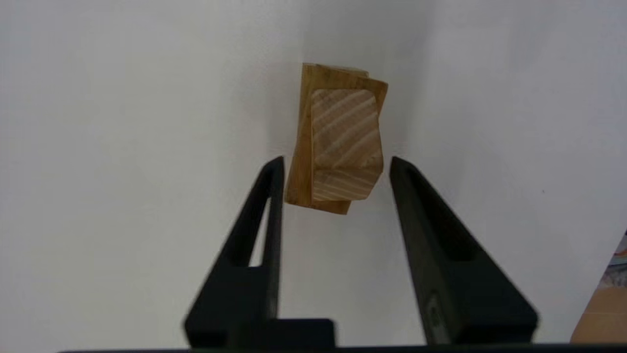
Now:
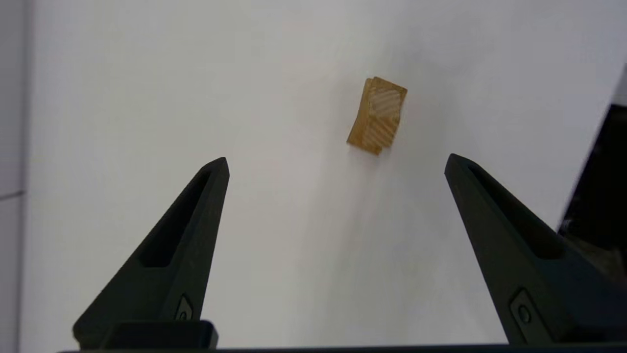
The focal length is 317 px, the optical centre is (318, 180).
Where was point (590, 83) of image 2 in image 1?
out of view
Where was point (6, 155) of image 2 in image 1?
out of view
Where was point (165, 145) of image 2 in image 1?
out of view
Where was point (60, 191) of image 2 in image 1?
out of view
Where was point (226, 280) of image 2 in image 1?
out of view
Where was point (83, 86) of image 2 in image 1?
out of view
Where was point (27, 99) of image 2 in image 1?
out of view
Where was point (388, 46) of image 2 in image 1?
out of view
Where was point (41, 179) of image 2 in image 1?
out of view
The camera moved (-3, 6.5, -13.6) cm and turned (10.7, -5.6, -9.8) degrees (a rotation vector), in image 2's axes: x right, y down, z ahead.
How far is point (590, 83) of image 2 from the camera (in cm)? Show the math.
Same point in image 1: out of view, so can't triangulate
Depth ≈ 28.0 cm
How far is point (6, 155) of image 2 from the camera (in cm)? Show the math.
Same point in image 1: out of view, so can't triangulate
Depth ≈ 34.2 cm
